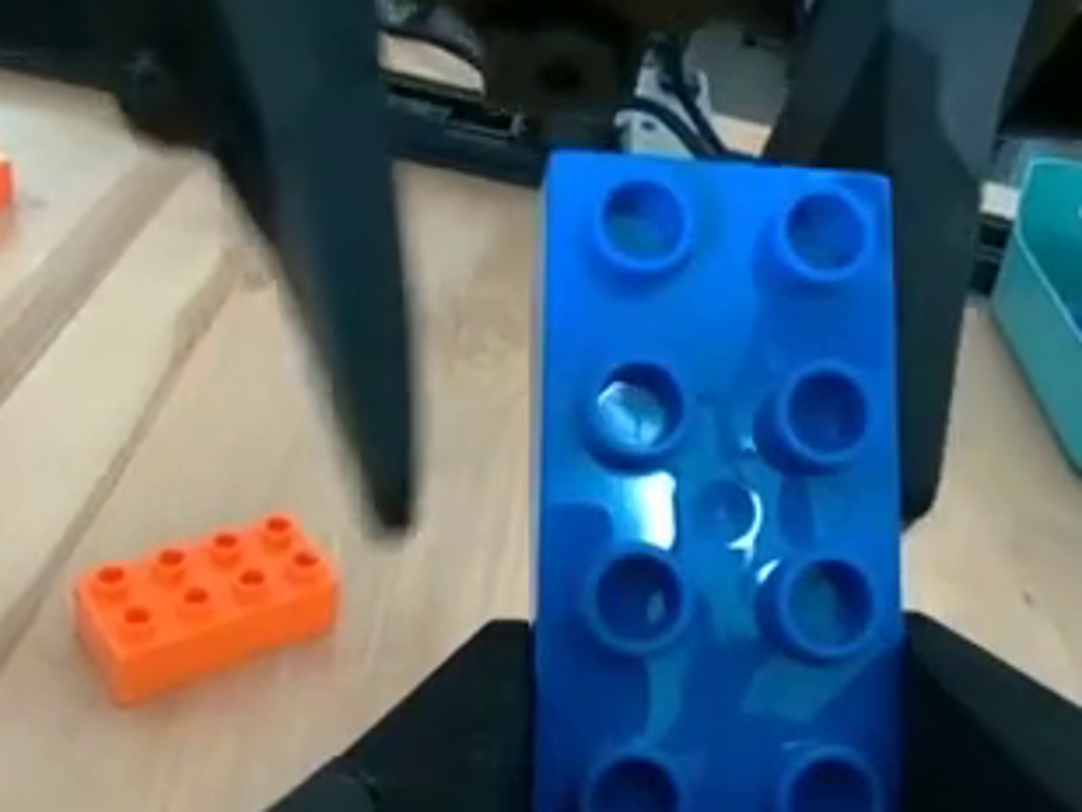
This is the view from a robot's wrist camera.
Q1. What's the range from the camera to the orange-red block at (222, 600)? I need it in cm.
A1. The orange-red block at (222, 600) sits about 30.1 cm away.

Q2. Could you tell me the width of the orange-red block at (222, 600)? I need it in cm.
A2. Best guess: 3.6 cm.

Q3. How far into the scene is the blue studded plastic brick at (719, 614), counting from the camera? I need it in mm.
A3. Approximately 99 mm.

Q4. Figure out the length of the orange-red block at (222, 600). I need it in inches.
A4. It comes to about 2.6 in.

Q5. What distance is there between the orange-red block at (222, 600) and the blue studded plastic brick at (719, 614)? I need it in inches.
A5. approx 9.1 in

